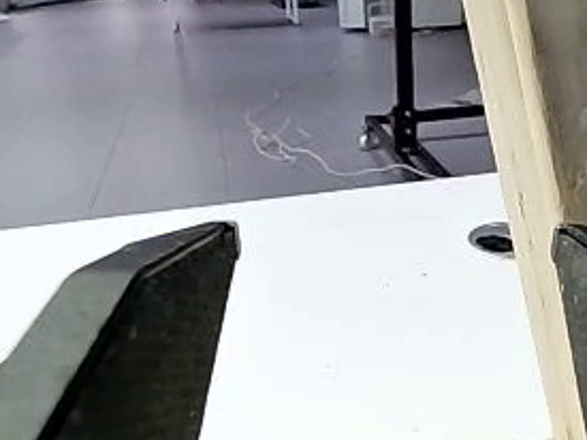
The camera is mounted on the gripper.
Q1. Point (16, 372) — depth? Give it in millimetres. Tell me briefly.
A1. The distance between the lens and point (16, 372) is 67 millimetres.

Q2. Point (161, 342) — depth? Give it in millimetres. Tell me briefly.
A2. The distance between the lens and point (161, 342) is 78 millimetres.

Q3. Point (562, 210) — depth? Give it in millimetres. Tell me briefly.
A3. The distance between the lens and point (562, 210) is 147 millimetres.

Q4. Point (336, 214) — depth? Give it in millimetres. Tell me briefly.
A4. The distance between the lens and point (336, 214) is 503 millimetres.

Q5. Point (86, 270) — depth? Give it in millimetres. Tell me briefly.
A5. The distance between the lens and point (86, 270) is 80 millimetres.

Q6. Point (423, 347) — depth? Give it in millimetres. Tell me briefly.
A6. The distance between the lens and point (423, 347) is 343 millimetres.

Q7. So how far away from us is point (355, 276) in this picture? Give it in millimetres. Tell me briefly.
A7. Relative to the camera, point (355, 276) sits at a depth of 416 millimetres.

